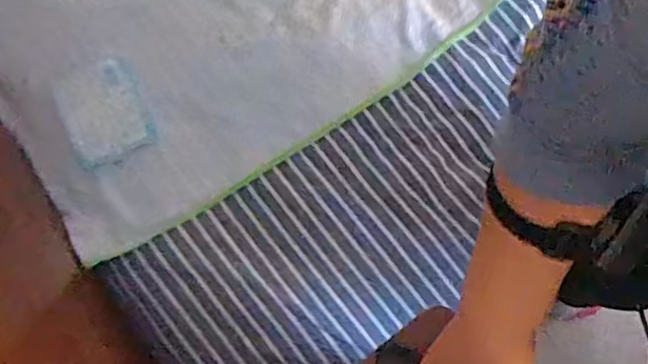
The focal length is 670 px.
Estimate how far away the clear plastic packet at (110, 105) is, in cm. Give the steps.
Opposite edges: (83, 68), (120, 161)
True size ≈ 12.7 cm
Size in pixels = sqrt((120 - 83)^2 + (161 - 68)^2) = 100 px
Depth = focal length * true size / size in pixels = 670 * 12.7 / 100 = 85.1 cm
